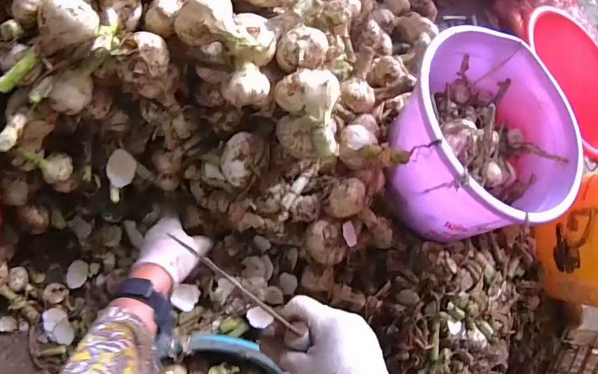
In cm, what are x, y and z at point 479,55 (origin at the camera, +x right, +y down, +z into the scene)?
(27.6, -19.8, 56.7)

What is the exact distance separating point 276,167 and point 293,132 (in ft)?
0.237

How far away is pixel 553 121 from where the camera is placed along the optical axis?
526 mm

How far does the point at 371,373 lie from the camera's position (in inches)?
12.29

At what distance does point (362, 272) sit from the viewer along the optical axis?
2.080 feet

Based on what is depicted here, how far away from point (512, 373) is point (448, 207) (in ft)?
1.301

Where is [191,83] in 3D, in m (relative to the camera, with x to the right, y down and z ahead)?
(-0.123, -0.124, 0.476)

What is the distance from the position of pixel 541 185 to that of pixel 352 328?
0.392 metres

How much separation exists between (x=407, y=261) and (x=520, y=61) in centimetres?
35.7

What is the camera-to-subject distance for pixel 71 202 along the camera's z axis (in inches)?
19.68

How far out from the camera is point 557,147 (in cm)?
52.6

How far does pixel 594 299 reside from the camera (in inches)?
23.95

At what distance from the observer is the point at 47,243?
54.1 cm

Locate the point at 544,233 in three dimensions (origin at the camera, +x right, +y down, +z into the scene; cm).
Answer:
(46.7, 7.0, 68.8)

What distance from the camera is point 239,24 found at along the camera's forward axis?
39.6 cm

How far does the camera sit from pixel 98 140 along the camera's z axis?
45.0 centimetres
